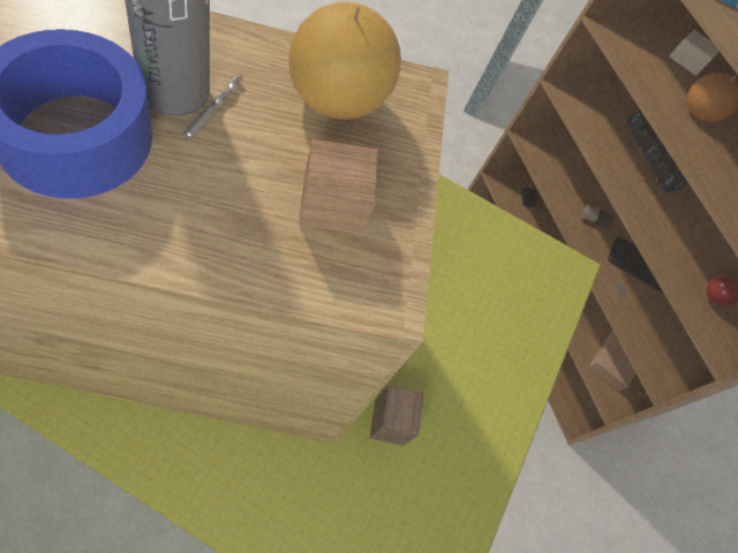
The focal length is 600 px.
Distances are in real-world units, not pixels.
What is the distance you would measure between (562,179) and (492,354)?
2.688ft

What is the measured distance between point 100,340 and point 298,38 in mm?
286

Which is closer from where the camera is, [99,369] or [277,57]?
[277,57]

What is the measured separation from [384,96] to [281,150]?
0.280 feet

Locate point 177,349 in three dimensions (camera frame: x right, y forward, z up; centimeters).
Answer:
(-15.5, 47.7, -5.9)

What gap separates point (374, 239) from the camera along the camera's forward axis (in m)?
0.433

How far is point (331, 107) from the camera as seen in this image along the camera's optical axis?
43.7 centimetres

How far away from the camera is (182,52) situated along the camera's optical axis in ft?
1.277

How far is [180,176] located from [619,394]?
1279mm

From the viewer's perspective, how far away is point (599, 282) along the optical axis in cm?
135.0

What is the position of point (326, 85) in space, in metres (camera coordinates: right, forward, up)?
(-0.030, 0.422, 0.134)

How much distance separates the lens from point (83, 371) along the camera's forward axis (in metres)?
0.570

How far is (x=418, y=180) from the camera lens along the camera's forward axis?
466 mm

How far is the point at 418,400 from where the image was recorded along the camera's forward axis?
65.8 centimetres

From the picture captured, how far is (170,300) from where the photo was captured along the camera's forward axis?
393 millimetres

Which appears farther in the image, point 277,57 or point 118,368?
point 118,368

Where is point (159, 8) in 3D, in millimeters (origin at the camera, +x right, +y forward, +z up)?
(-126, 356, 162)

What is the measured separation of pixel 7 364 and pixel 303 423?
12.10 inches

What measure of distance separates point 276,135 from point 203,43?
0.086 metres

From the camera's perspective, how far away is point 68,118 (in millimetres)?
421
